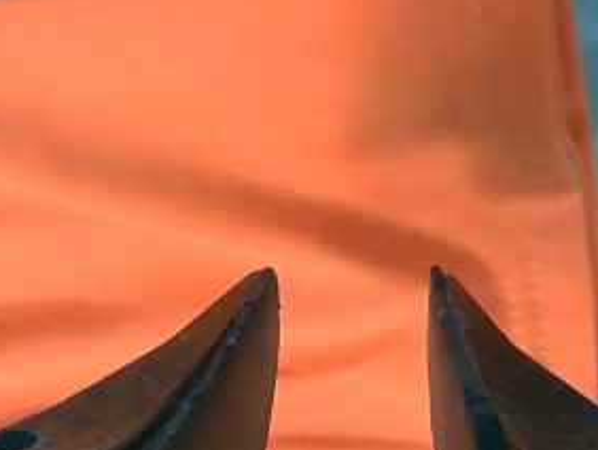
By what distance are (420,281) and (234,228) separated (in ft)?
0.14

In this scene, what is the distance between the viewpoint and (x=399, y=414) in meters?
0.21

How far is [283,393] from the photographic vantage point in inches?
8.55

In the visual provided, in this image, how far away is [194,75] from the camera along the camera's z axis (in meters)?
0.16

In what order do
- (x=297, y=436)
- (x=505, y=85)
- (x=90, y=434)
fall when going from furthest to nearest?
1. (x=297, y=436)
2. (x=505, y=85)
3. (x=90, y=434)

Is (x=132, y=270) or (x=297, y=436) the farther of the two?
(x=297, y=436)

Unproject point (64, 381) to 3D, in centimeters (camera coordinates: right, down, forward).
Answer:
(-6.1, 4.0, 22.6)

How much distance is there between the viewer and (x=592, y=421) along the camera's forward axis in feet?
0.27

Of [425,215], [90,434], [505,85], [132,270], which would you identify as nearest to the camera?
[90,434]

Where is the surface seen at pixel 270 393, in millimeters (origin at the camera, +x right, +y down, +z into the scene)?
(-5, 29, 148)

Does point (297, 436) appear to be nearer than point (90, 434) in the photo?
No

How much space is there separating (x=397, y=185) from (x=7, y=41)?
82 mm

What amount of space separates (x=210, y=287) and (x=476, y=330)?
9.7 centimetres

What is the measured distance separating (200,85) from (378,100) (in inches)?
1.37

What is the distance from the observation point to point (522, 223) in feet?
0.56

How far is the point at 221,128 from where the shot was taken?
0.17m

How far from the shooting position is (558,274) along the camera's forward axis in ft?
0.59

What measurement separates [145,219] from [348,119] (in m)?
0.05

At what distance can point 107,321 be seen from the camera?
0.21 metres

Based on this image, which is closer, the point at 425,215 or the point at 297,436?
the point at 425,215

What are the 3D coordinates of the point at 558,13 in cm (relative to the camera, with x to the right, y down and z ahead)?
(4.6, -3.7, 14.3)

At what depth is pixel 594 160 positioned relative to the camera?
16.0cm

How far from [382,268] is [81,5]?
8.3 cm
